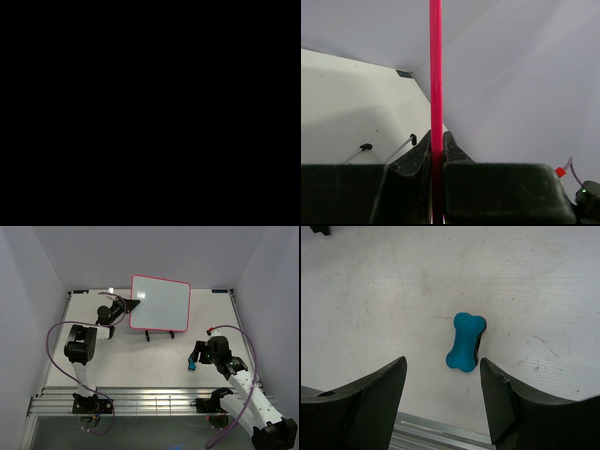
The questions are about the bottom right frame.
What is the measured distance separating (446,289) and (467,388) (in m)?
0.138

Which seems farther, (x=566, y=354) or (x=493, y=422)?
(x=566, y=354)

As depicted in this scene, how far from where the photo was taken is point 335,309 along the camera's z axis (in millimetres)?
305

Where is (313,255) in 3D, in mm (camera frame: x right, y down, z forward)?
(-230, -144, 304)

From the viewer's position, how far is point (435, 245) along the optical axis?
24.2cm

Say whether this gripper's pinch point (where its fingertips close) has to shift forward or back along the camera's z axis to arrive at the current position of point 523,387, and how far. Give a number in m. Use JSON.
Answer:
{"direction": "back", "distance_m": 0.064}

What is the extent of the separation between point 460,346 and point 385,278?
0.154 meters

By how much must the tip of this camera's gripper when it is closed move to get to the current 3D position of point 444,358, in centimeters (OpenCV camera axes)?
(-0.3, 0.9, 11.0)

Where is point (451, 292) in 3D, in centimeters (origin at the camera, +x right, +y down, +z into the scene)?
(0.1, -6.5, 24.4)

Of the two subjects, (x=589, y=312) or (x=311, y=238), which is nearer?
(x=589, y=312)

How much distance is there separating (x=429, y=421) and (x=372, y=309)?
0.637 ft

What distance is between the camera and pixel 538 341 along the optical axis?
221mm

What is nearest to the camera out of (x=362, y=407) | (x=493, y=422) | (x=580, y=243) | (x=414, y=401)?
(x=362, y=407)

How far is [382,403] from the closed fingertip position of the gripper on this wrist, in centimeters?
6.1

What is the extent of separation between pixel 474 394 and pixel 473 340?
81 mm

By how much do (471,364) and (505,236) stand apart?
160 mm

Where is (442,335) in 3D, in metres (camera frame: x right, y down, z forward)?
(-0.011, -0.007, 0.256)

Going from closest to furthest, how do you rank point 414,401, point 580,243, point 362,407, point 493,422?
point 362,407 < point 493,422 < point 580,243 < point 414,401

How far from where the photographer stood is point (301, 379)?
0.351 m

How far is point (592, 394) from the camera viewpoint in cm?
21.2

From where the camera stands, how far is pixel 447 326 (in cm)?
25.2

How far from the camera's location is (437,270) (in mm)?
246

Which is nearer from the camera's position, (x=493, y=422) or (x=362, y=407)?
(x=362, y=407)

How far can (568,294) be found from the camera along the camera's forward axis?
0.206 m

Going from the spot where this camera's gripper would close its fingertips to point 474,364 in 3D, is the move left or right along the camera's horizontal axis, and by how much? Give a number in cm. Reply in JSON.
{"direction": "right", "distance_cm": 3.7}

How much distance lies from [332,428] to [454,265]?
0.736 ft

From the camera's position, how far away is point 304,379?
1.141 ft
